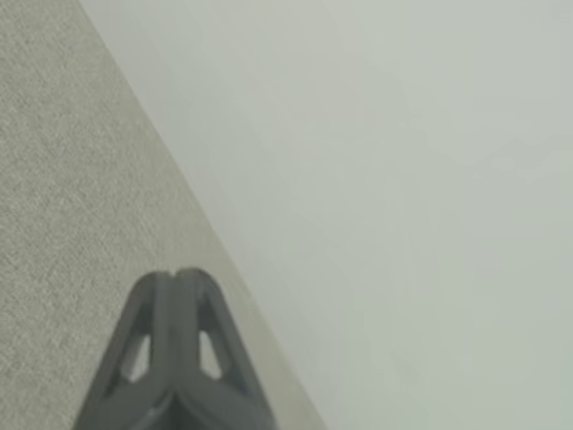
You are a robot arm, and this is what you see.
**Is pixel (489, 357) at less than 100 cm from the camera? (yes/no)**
yes

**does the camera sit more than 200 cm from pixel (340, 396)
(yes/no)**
no

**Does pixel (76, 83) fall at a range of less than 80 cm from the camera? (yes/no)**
yes

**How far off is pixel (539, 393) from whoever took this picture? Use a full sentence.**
Looking through the camera, pixel (539, 393) is about 86 cm away.

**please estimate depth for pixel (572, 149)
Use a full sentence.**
From where the picture was taken, pixel (572, 149) is about 68 cm away.

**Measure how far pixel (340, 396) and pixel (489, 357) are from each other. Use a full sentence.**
distance from pixel (340, 396) to pixel (489, 357) is roughly 19 cm

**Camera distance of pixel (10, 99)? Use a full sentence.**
Measured from the camera, pixel (10, 99) is 27 cm away.

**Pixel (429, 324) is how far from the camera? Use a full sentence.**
The camera is separated from pixel (429, 324) by 80 cm.

